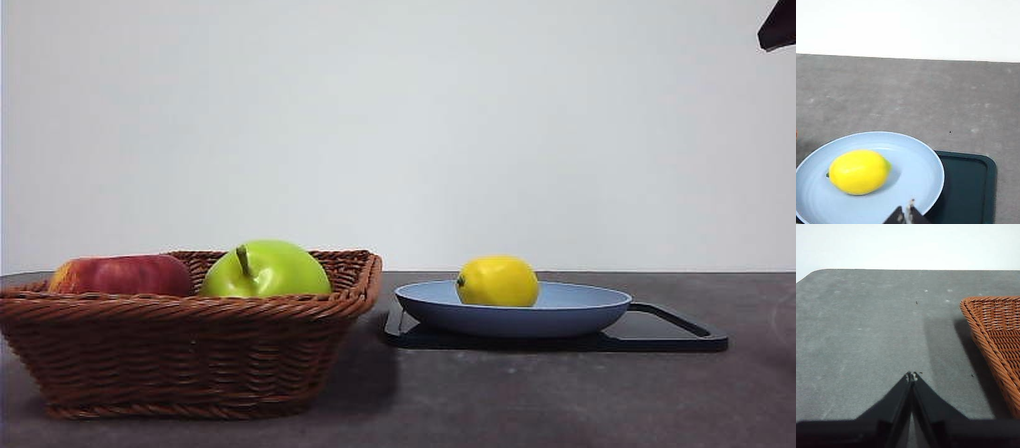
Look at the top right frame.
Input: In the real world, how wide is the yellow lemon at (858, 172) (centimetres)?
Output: 6.5 centimetres
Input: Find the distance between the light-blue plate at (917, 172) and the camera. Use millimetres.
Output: 419 millimetres
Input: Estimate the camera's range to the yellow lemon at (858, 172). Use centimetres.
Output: 36.3 centimetres
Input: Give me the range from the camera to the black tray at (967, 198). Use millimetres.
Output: 389 millimetres
